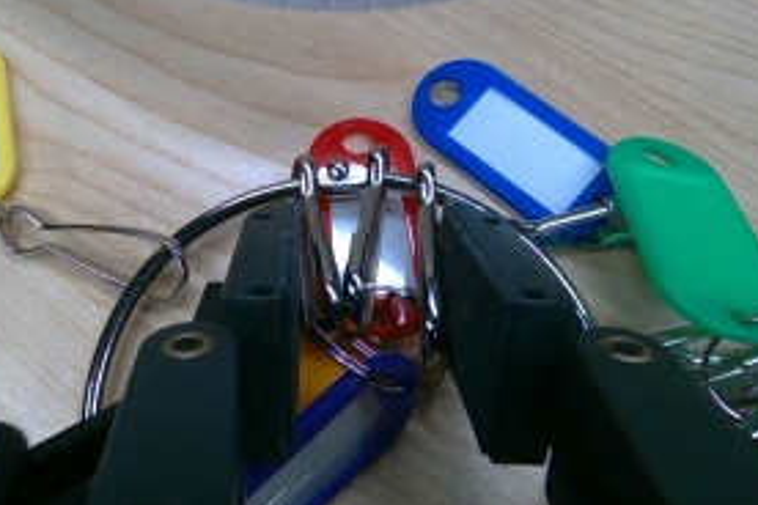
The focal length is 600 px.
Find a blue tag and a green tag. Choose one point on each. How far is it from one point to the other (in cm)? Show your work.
Blue tag: at (495, 130), depth: about 12.1 cm
Green tag: at (715, 275), depth: about 9.3 cm
Gap in the image plane: about 3.8 cm
Depth gap = 12.1 - 9.3 = 2.8 cm
Total distance = sqrt(gap in the image plane^2 + depth gap^2) = sqrt(3.8^2 + 2.8^2) = 4.7 cm
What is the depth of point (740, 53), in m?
0.140
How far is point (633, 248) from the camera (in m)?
0.117
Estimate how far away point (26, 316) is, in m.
0.110
